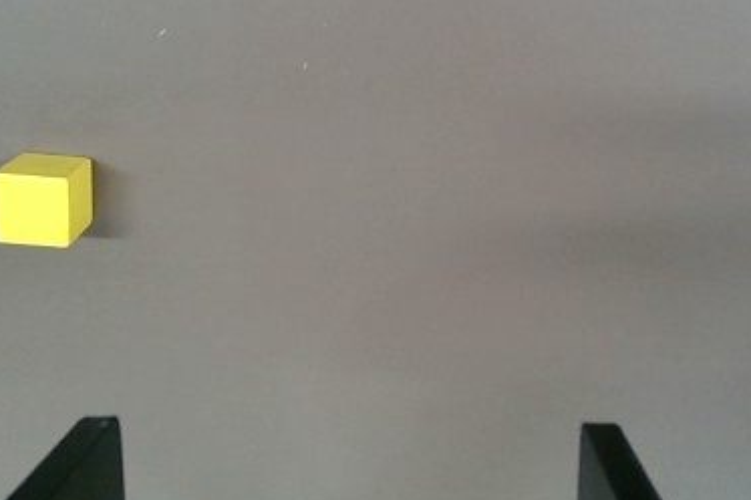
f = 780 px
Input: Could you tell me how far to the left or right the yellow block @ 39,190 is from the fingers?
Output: 22.8 centimetres left
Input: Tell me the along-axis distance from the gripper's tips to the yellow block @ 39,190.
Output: Around 34.7 centimetres
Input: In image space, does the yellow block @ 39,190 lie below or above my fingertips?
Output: Above
